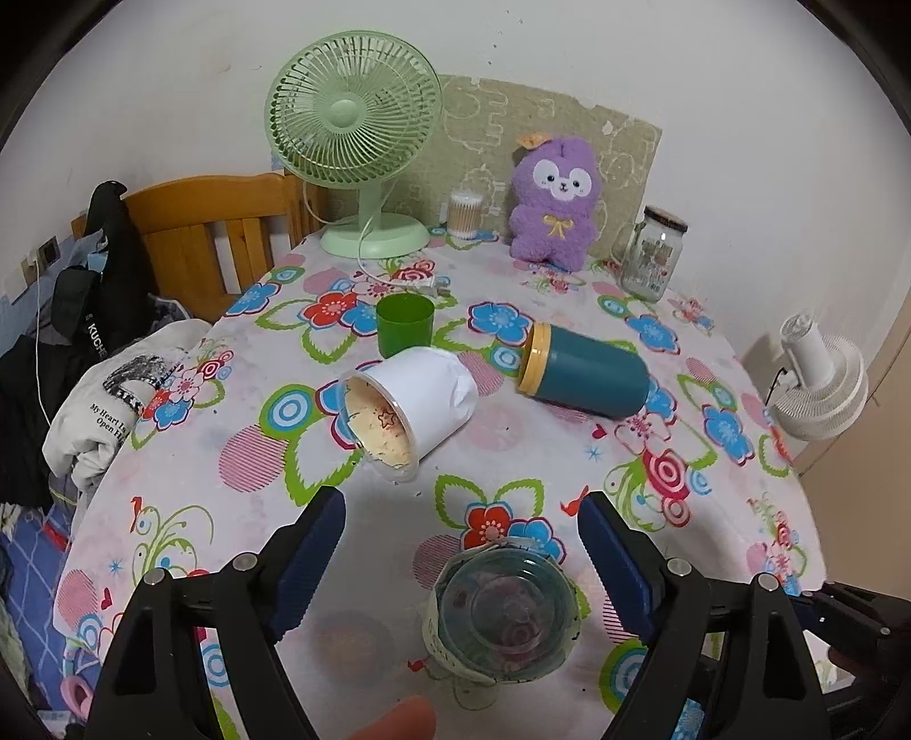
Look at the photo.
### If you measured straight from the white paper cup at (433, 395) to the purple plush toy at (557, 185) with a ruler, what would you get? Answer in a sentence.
I'd say 41.3 cm.

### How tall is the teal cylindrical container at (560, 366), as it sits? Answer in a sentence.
I'd say 5.7 cm.

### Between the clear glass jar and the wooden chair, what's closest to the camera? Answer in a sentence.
The clear glass jar is nearer the lens.

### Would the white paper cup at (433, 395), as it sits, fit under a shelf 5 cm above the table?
no

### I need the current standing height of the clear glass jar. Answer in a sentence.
Its top is 13.1 cm up.

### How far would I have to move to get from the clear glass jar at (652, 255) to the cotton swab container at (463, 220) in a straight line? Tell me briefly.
Roughly 30.4 cm.

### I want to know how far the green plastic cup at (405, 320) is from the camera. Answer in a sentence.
That's 31.6 cm.

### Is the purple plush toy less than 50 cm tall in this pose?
yes

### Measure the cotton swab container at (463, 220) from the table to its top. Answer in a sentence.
I'd say 7.4 cm.

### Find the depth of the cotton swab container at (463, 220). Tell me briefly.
Approximately 52.4 cm.

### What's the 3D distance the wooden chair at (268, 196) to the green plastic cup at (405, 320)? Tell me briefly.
Best guess: 46.1 cm.

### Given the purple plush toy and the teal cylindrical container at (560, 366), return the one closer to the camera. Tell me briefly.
The teal cylindrical container, by the look of it.

